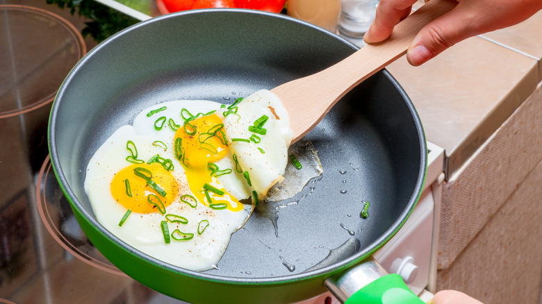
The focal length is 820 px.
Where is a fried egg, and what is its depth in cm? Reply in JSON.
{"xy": [189, 175], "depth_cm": 56.7}
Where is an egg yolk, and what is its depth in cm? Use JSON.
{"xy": [203, 156], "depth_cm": 56.7}
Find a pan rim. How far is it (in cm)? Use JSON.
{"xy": [206, 275], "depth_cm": 45.8}
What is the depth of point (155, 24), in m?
0.59
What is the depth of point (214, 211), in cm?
55.1
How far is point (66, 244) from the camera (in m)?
0.54
